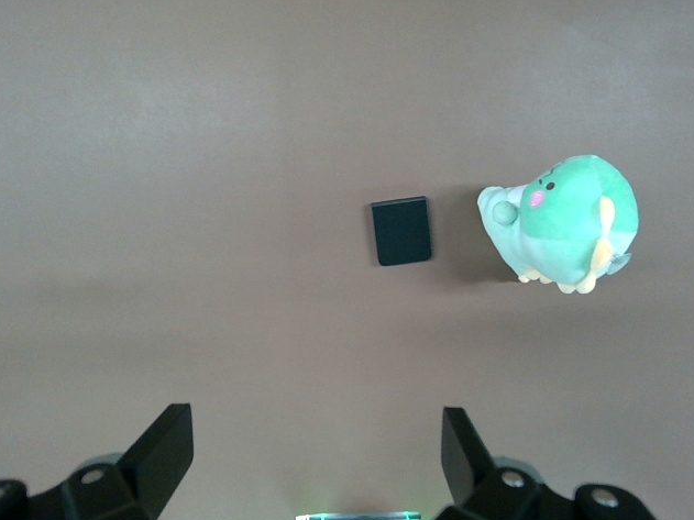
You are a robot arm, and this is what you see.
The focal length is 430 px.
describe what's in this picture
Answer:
A mint-green stuffed toy with pink cheeks and a small dark rectangular object sit on a plain greyish surface, with two black gripper fingers at the bottom edge.
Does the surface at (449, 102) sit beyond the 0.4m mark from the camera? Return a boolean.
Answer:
true
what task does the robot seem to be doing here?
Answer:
Probably picking up a tabletop object
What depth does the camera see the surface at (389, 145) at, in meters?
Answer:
about 0.544m
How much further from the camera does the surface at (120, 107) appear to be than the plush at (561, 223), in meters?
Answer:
about 0.142m
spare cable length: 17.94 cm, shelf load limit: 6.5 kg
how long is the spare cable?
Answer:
The spare cable is 17.94 cm long.
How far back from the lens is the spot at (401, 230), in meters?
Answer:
about 0.564m
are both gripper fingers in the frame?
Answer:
Yes, both are visible
